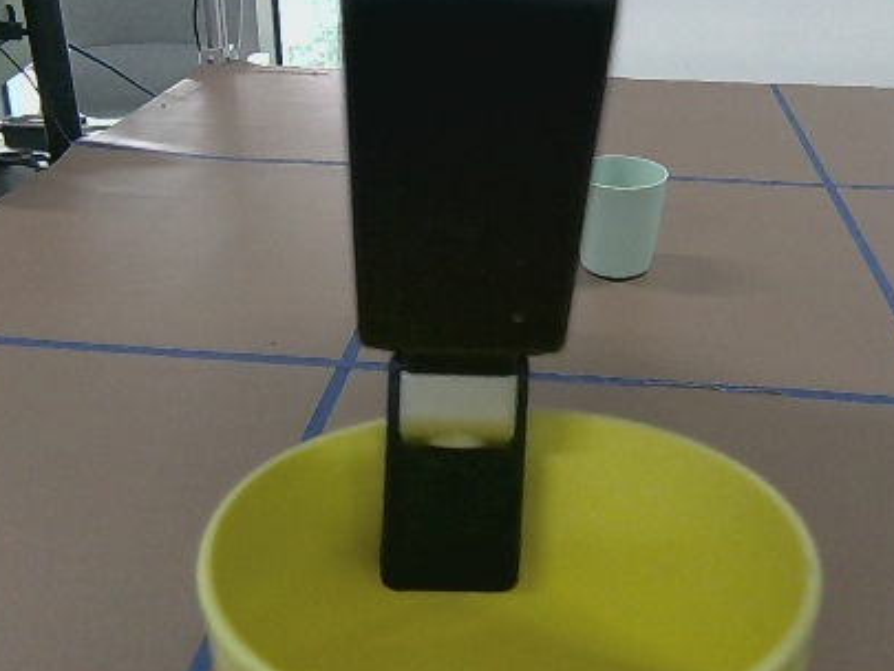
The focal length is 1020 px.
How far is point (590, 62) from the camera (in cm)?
10.1
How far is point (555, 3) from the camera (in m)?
0.10
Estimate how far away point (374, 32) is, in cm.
9.9
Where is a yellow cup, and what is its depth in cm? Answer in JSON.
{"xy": [522, 588], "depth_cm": 19.2}
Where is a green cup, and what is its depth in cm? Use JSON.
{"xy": [623, 217], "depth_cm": 80.6}
